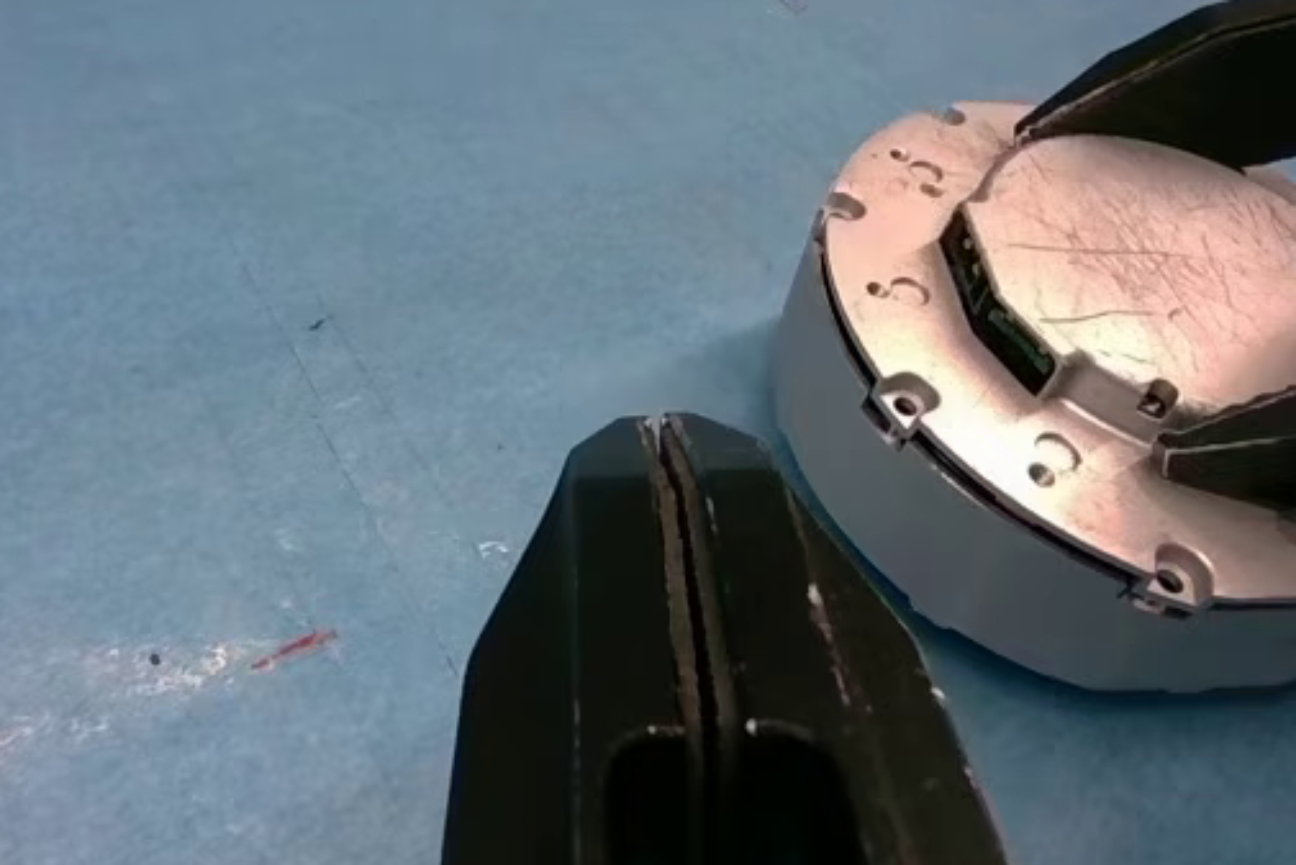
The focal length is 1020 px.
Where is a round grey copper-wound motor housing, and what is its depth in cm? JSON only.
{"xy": [1009, 306], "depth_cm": 12.8}
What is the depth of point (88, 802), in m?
0.115
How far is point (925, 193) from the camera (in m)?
0.154
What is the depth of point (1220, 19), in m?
0.150
